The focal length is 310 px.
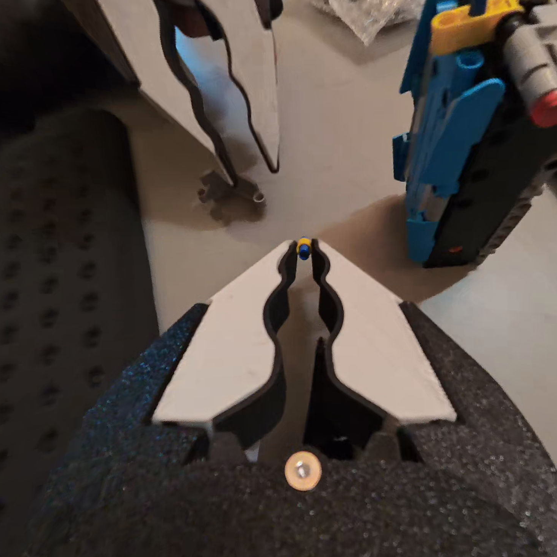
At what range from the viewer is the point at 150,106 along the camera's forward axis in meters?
0.281

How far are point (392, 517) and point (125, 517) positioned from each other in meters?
0.040

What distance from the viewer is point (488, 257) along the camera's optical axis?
16.3cm

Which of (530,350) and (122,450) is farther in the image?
(530,350)

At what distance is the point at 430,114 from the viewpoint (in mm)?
113

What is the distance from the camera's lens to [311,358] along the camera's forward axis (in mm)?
164

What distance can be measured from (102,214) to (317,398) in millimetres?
176

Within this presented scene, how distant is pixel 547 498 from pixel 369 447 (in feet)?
0.097

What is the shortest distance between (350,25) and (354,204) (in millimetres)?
166

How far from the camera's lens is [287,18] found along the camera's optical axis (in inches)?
11.61

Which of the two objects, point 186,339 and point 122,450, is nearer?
point 122,450

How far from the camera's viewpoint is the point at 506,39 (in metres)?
0.077

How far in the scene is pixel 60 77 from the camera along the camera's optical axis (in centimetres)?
29.3

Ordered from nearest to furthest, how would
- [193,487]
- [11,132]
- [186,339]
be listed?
1. [193,487]
2. [186,339]
3. [11,132]

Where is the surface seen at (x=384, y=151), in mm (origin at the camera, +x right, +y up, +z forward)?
(76, 89, 208)

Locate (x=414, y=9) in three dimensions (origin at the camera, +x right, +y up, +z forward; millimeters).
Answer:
(110, 215, 234)

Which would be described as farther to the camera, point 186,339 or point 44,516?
point 186,339

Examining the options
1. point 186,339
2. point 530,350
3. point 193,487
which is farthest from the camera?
point 530,350

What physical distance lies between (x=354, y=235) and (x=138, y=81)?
0.140 meters

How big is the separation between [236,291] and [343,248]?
102 mm

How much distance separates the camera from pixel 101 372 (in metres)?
0.166

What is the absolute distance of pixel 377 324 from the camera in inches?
3.32

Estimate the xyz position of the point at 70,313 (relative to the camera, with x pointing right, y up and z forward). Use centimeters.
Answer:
(-11.4, -1.9, 18.4)
